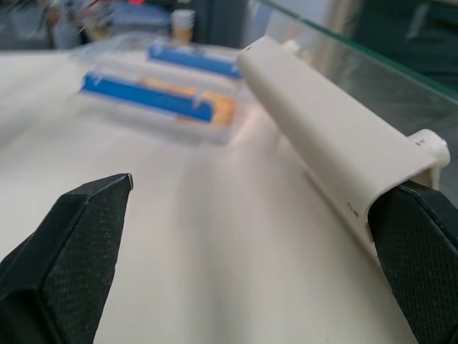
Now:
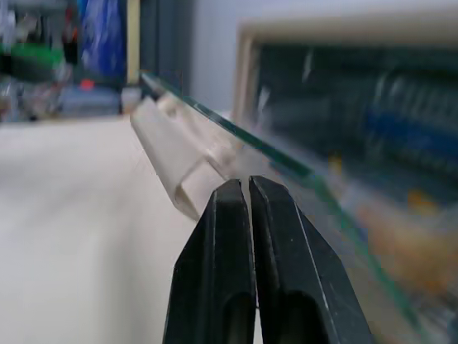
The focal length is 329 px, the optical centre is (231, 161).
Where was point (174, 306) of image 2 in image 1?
on the gripper
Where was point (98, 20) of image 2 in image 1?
out of view
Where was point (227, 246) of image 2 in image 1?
on the gripper
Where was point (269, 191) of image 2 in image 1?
on the gripper
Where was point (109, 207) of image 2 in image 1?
[161, 163]
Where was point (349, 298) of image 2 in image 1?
on the gripper
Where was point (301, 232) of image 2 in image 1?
on the gripper
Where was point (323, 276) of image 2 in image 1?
on the gripper
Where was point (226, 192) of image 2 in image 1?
on the gripper
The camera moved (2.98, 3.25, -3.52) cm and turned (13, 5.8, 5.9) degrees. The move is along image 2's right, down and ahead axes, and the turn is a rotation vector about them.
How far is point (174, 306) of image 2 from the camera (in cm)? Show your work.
Same point in image 1: it moves with the camera, so can't triangulate
Depth by eye ≈ 5.9 cm
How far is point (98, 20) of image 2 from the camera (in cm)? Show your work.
Same point in image 1: out of view, so can't triangulate
Depth by eye ≈ 95.1 cm
